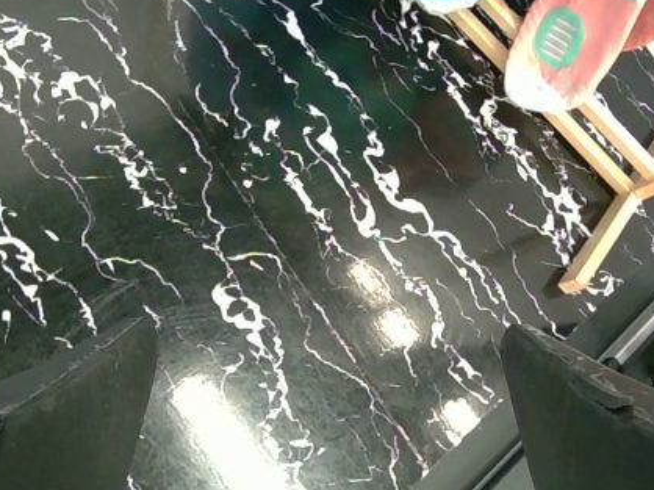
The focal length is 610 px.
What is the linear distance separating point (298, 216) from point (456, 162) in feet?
0.535

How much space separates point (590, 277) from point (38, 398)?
55.2 cm

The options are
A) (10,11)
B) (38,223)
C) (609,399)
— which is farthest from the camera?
(10,11)

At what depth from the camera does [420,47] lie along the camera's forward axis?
1.873 ft

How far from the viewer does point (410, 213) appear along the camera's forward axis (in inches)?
20.22

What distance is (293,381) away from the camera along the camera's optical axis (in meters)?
0.437

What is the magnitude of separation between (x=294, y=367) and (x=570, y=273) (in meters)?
0.270

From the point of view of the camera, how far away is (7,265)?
1.298 feet

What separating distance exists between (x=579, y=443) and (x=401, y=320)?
38.0cm

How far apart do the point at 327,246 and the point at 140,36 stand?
0.218 m

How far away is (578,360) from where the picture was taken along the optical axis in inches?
4.44

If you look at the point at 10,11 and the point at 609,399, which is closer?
the point at 609,399

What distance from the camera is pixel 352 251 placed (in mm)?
484

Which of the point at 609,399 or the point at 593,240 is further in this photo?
the point at 593,240

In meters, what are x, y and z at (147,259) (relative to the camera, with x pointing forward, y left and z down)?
(0.428, 0.125, 0.010)

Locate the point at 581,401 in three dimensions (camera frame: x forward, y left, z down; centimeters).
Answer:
(10.2, -4.3, 2.7)

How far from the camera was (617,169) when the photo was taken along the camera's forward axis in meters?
0.588

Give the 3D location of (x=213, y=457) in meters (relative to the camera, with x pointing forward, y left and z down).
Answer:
(0.404, 0.075, 0.142)

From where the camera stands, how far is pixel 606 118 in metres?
0.554

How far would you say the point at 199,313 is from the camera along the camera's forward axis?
0.429 m

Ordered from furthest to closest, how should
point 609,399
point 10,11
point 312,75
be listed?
point 312,75 > point 10,11 > point 609,399

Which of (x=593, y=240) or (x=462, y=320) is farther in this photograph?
(x=593, y=240)

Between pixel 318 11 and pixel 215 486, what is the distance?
1.305 feet
